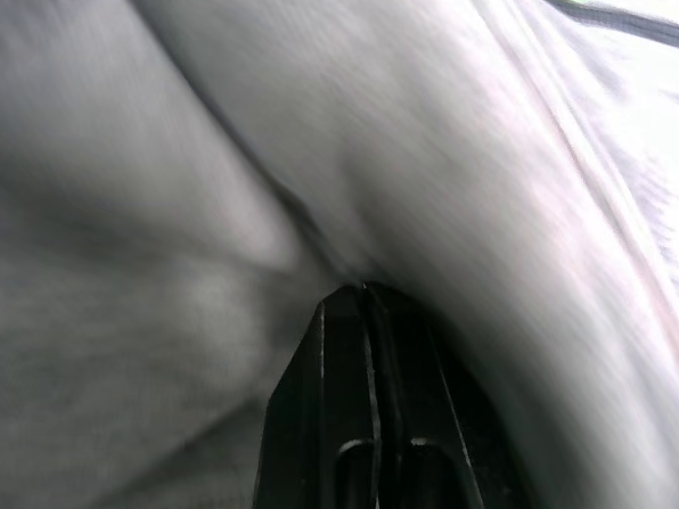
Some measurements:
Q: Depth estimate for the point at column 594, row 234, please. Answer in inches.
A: ~2.5 inches
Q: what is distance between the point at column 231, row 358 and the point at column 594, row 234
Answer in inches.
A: ~2.4 inches
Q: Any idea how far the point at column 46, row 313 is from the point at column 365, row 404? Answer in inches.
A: ~2.0 inches
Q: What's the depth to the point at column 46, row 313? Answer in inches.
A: ~2.6 inches
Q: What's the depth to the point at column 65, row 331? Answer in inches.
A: ~2.7 inches
